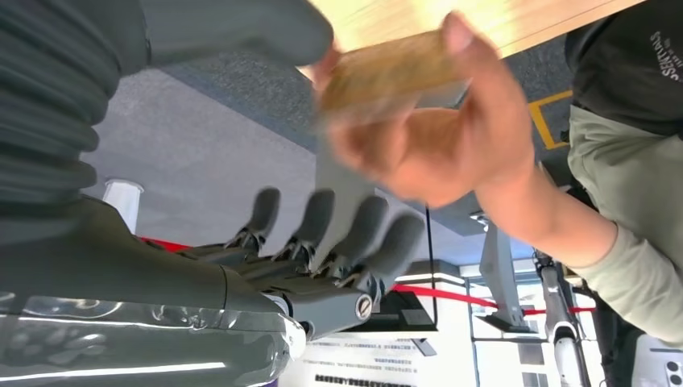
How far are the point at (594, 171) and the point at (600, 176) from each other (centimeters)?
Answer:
Roughly 2.6 cm
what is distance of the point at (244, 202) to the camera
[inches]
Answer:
Roughly 94.7 in
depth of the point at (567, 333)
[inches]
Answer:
Roughly 48.6 in
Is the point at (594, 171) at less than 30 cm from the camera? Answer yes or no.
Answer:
No
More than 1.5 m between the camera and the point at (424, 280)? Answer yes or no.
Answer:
Yes
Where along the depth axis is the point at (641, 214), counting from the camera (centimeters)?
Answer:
Roughly 56.3 cm
